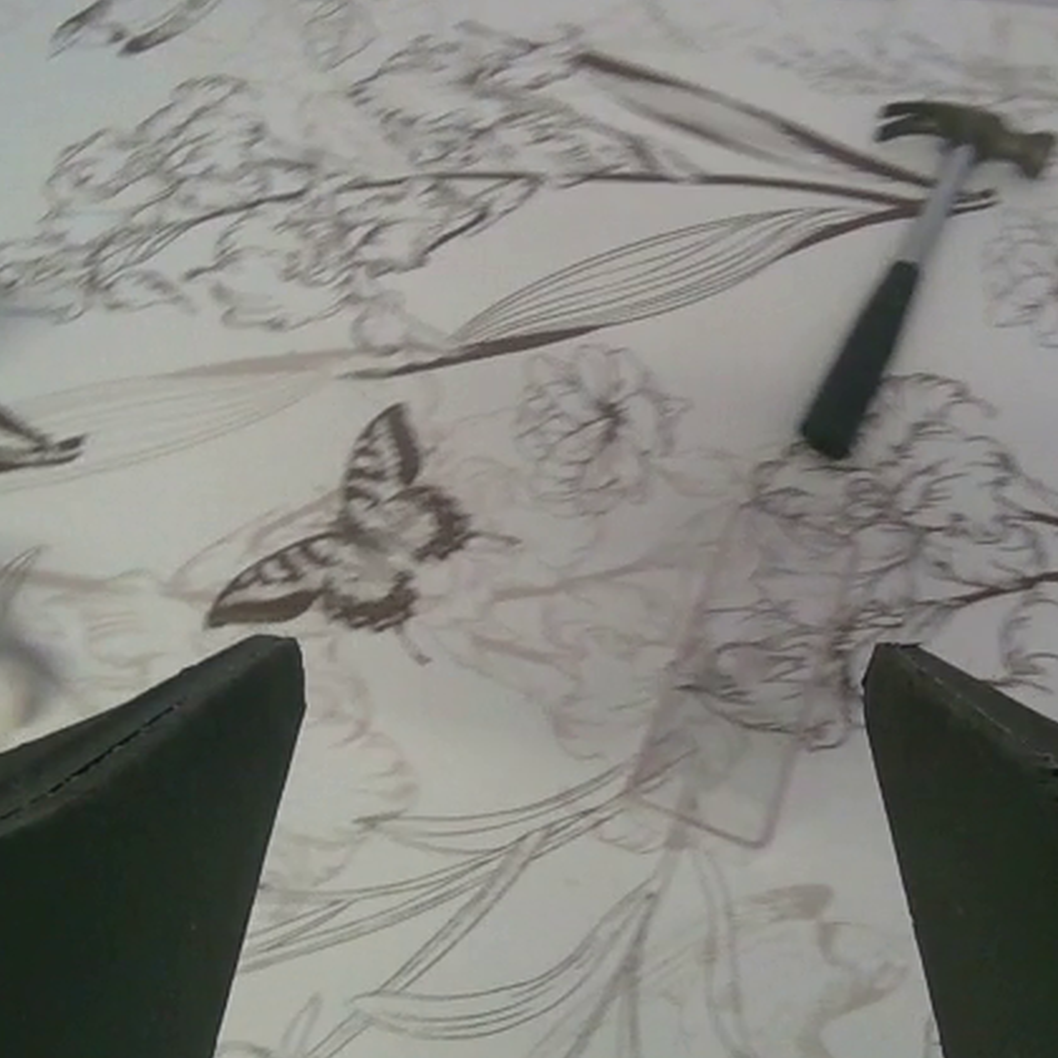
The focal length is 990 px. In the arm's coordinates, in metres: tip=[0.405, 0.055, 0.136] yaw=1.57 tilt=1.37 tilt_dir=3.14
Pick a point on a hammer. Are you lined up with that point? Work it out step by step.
Hammer: at (973, 134)
Going straight down, the gripper lands at: (564, 841)
Error right in the picture ≈ 0.150 m
Error up in the picture ≈ 0.257 m
Picture right, in the arm's axes = (cos(yaw), sin(yaw)) = (cos(1.57), sin(1.57)) = (0.001, 1.000)
Picture up, in the arm's axes = (-sin(yaw), cos(yaw)) = (-1.000, 0.001)
Move = error right * picture right + error up * picture up = 0.150 * (0.001, 1.000) + 0.257 * (-1.000, 0.001) = (-0.257, 0.150) m
Target = tip + move = (0.405, 0.055) + (-0.257, 0.150) = (0.148, 0.205) m
Length of the move = sqrt((-0.257)^2 + 0.150^2) = 0.298 m
Lined up (within 0.02 m)? 0.298 >= 0.02, so no
